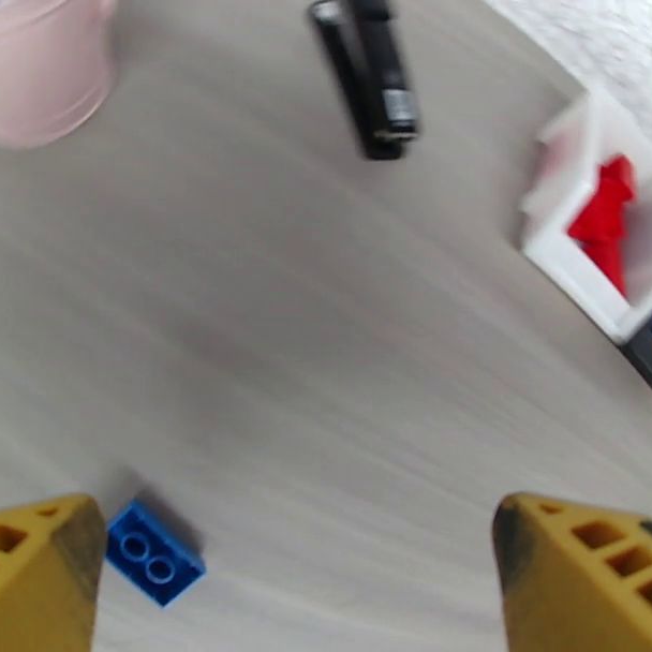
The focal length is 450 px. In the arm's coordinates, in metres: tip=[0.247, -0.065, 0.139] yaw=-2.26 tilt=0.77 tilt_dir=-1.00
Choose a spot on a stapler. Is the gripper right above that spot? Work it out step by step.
Stapler: pixel (354, 28)
Going straight down, the gripper lands at: (220, 469)
Gap right in the image ≈ 0.063 m
Gap up in the image ≈ 0.258 m
Image right, in the arm's axes = (cos(yaw), sin(yaw)) = (cos(-2.26), sin(-2.26)) = (-0.636, -0.772)
Image up, in the arm's axes = (-sin(yaw), cos(yaw)) = (0.772, -0.636)
Move = gap right * image right + gap up * image up = 0.063 * (-0.636, -0.772) + 0.258 * (0.772, -0.636) = (0.159, -0.213) m
New position = tip + move = (0.247, -0.065) + (0.159, -0.213) = (0.406, -0.278) m
Distance to move = sqrt(0.159^2 + (-0.213)^2) = 0.266 m
Lined up (within 0.02 m)? 0.266 >= 0.02, so no
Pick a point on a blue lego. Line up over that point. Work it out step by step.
Blue lego: pixel (160, 564)
Going straight down, the gripper lands at: (220, 469)
Gap right in the image ≈ -0.032 m
Gap up in the image ≈ -0.049 m
Image right, in the arm's axes = (cos(yaw), sin(yaw)) = (cos(-2.26), sin(-2.26)) = (-0.636, -0.772)
Image up, in the arm's axes = (-sin(yaw), cos(yaw)) = (0.772, -0.636)
Move = gap right * image right + gap up * image up = -0.032 * (-0.636, -0.772) + (-0.049) * (0.772, -0.636) = (-0.017, 0.056) m
New position = tip + move = (0.247, -0.065) + (-0.017, 0.056) = (0.230, -0.009) m
Distance to move = sqrt((-0.017)^2 + 0.056^2) = 0.059 m
Lined up before moving (within 0.02 m)? 0.059 >= 0.02, so no
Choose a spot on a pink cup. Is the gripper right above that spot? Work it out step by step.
Pink cup: pixel (34, 57)
Going straight down, the gripper lands at: (220, 469)
Gap right in the image ≈ -0.111 m
Gap up in the image ≈ 0.179 m
Image right, in the arm's axes = (cos(yaw), sin(yaw)) = (cos(-2.26), sin(-2.26)) = (-0.636, -0.772)
Image up, in the arm's axes = (-sin(yaw), cos(yaw)) = (0.772, -0.636)
Move = gap right * image right + gap up * image up = -0.111 * (-0.636, -0.772) + 0.179 * (0.772, -0.636) = (0.209, -0.028) m
New position = tip + move = (0.247, -0.065) + (0.209, -0.028) = (0.456, -0.093) m
Distance to move = sqrt(0.209^2 + (-0.028)^2) = 0.211 m
Lined up (within 0.02 m)? 0.211 >= 0.02, so no
